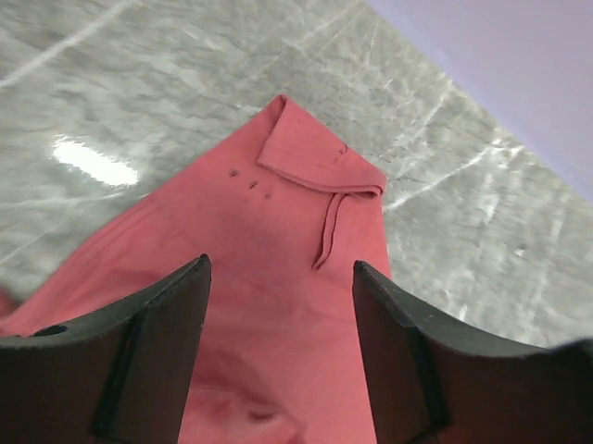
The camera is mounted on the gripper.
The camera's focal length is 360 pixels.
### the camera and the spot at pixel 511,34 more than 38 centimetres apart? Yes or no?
No

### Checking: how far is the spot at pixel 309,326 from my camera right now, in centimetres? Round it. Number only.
28

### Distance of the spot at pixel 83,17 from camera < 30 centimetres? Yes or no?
Yes

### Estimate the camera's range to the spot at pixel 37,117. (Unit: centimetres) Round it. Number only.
20

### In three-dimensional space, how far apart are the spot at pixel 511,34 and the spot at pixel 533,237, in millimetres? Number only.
210

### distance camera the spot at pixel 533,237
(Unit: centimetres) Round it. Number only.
37

